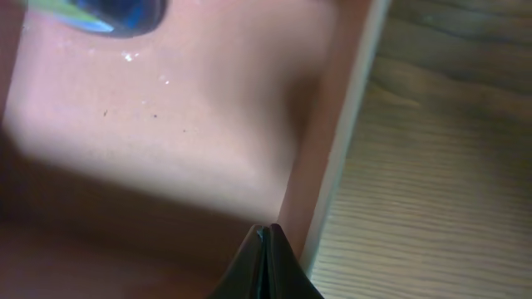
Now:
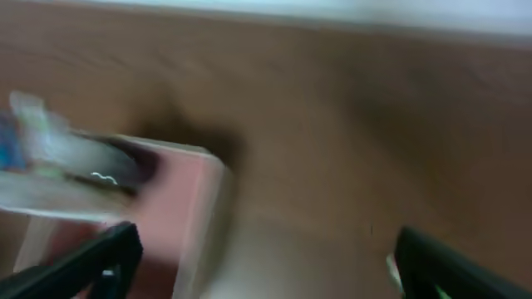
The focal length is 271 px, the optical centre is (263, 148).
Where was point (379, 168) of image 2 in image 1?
out of view
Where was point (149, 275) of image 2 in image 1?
[159, 226]
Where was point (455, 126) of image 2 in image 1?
out of view
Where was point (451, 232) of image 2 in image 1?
out of view
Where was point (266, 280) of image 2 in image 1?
[417, 220]
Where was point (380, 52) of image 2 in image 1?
out of view
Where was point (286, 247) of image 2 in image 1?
[460, 153]
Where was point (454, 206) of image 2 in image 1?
out of view
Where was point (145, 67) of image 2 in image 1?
out of view
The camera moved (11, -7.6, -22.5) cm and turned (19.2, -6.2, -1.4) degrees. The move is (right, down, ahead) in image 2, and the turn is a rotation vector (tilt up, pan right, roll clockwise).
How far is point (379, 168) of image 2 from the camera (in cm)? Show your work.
Match in image 1: out of view, so can't triangulate
Depth by eye ~ 38.3 cm
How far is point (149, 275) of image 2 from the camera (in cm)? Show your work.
Match in image 1: (159, 226)
Lens distortion: small
With the camera's turn undone = (159, 226) rotated by (-19.2, 6.2, 1.4) degrees = (174, 331)
Shift in y = 331 - 275 = 56 px
Pixels from centre = 331 - 148 = 183 px
Depth = (focal length * move down - pixels from centre * move ahead) / shift = (271 * (-7.6) - 183 * (-22.5)) / 56 = (-2059.6 - (-4117.5)) / 56 = 2057.9 / 56 = 36.7 cm
